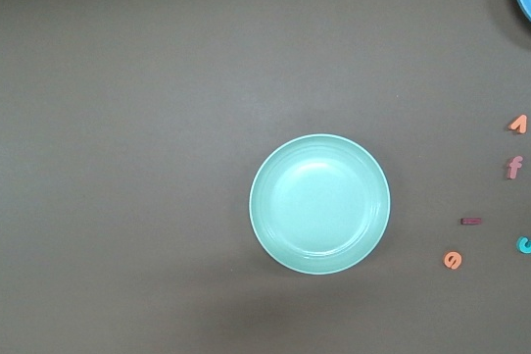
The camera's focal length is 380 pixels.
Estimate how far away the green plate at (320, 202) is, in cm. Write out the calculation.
Physical span ≈ 19.7 cm
Edge pixels: (269, 254), (369, 154)
Span in pixels = sqrt((369 - 269)^2 + (254 - 154)^2) = 141 px
Depth = focal length * physical span / span in pixels = 380 * 19.7 / 141 = 53.1 cm
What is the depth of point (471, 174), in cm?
54.9
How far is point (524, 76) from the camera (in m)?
0.53
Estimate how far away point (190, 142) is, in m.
0.54
